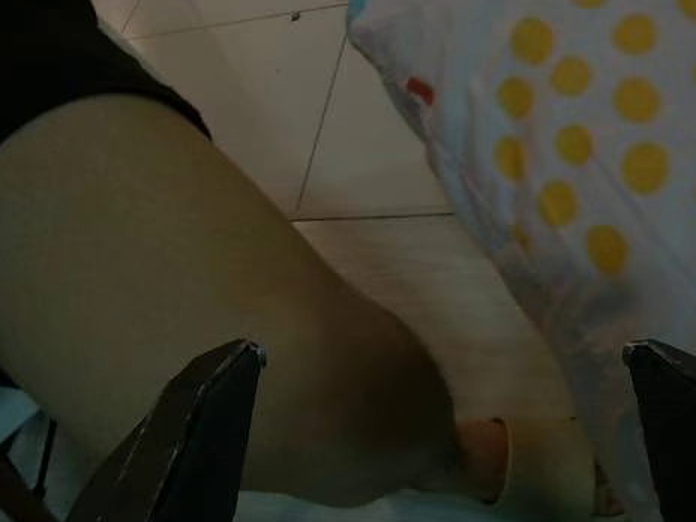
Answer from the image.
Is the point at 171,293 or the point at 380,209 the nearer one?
It's the point at 171,293.
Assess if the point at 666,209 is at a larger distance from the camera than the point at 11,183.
No
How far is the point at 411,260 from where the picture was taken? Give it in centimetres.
About 86.5 cm.
